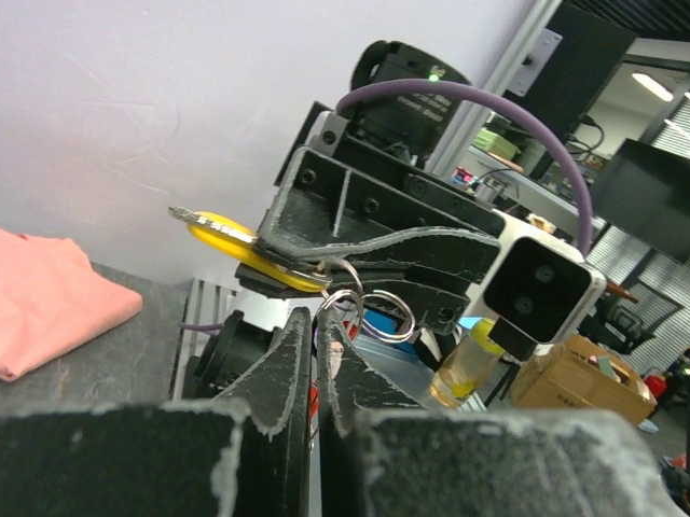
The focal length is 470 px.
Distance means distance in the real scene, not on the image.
> Tell me the distance between point (223, 190) and point (304, 245).
Approximately 24.8 inches.
> Estimate the true distance between point (447, 240) and point (79, 327).
The distance is about 19.7 inches.
> Which of point (79, 327) or point (662, 348) is the shorter distance from the camera?
That would be point (79, 327).
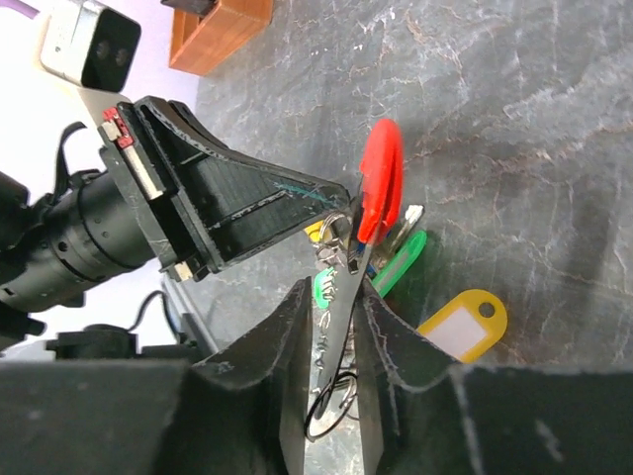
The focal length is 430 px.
> Tell me the distance between point (226, 255) and point (470, 292).
Approximately 5.3 inches.
> Estimate the true distance between point (175, 159) and point (124, 238).
The distance is about 2.1 inches.
> Which of point (175, 159) or point (455, 317) is the shorter distance from the camera?
That would be point (455, 317).
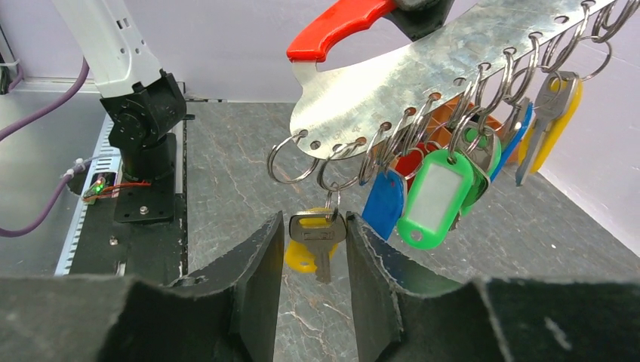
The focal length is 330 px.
> Tell me the distance between point (570, 225) and point (318, 237).
Approximately 24.5 inches.
> Estimate the true distance between point (321, 85) and point (613, 81).
The distance is about 27.8 inches.
> Which of point (81, 43) or point (413, 192) is the shorter distance from the camera?
That would be point (413, 192).
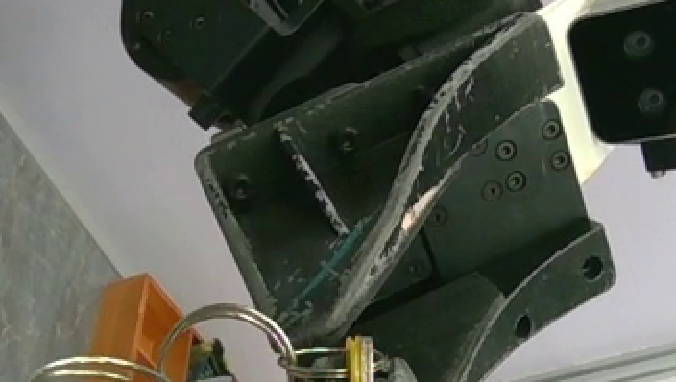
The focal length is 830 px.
> Tell me the distance between point (615, 152) and point (502, 271).
Approximately 25.4 inches.
> Estimate the true distance between point (440, 306) and point (563, 306).
The distance is about 1.7 inches.
> Which of point (615, 152) or point (563, 306) is the shorter distance from the camera?
That would be point (563, 306).
